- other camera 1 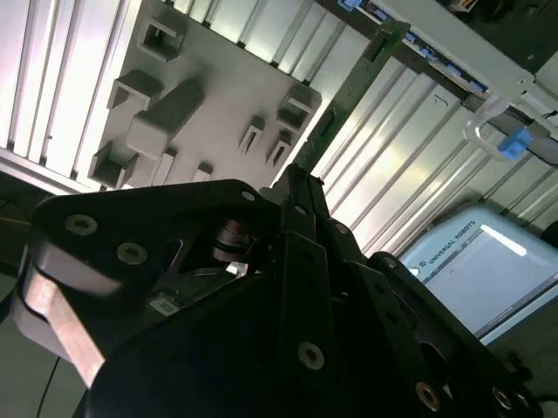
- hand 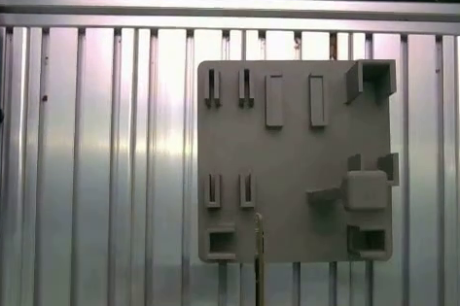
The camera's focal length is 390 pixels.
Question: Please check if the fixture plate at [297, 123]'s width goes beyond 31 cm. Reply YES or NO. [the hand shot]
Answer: NO

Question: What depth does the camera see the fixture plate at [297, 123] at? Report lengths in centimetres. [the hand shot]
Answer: roughly 41.3 cm

